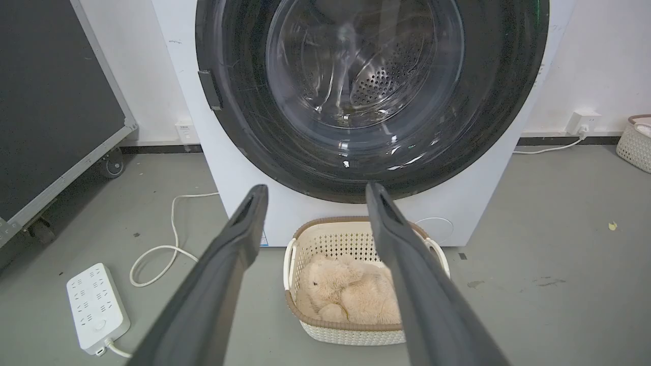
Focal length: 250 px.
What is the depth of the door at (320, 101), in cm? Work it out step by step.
Physical span ≈ 48.6 cm
Edges: (208, 101), (527, 101)
Span in pixels = 527 − 208 = 319 px
Depth = focal length × physical span ÷ span in pixels = 250 × 48.6 ÷ 319 = 38.1 cm
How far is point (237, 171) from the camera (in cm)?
52.0
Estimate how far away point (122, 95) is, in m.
1.022
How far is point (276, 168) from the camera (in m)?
0.468
